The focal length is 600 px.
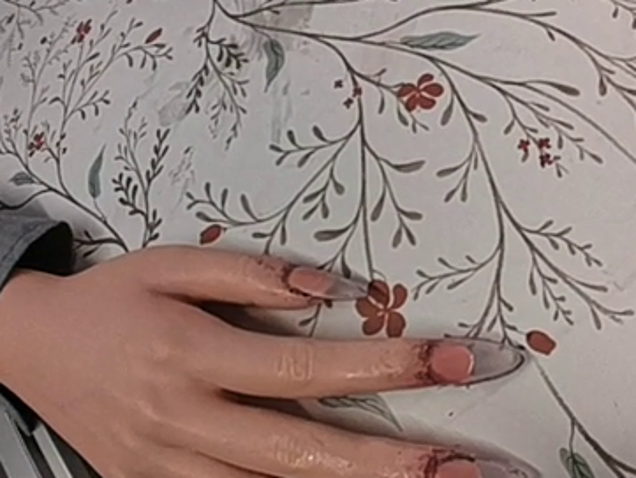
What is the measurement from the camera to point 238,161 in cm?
22.8

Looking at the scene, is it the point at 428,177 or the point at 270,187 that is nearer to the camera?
the point at 428,177

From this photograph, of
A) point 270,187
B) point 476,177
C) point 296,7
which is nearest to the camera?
point 476,177

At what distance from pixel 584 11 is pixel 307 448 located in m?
0.16

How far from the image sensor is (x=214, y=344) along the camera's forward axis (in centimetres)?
16.9

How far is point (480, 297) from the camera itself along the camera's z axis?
0.16 m

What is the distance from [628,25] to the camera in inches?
6.48

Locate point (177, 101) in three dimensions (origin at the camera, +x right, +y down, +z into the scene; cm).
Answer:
(-6.4, -6.2, 26.2)

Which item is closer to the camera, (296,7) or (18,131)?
(296,7)

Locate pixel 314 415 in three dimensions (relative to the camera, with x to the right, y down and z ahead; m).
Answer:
(-0.001, 0.053, 0.176)

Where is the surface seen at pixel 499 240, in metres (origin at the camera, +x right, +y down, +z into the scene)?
(0.051, 0.000, 0.165)

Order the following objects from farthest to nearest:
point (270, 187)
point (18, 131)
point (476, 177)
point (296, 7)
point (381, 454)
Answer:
point (18, 131) → point (296, 7) → point (270, 187) → point (476, 177) → point (381, 454)

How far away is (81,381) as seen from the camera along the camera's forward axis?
0.613 ft

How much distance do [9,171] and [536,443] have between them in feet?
1.05

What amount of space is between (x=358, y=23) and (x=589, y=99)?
97 millimetres

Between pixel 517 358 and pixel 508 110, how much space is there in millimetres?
77

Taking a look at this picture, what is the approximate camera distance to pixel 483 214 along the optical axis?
170 mm

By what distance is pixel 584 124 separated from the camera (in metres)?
0.16

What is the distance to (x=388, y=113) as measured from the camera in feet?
0.66

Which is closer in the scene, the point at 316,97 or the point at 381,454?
the point at 381,454

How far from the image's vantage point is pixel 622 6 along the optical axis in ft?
0.55

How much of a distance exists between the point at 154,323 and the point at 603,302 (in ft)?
0.43

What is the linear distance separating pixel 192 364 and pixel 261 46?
0.460 feet
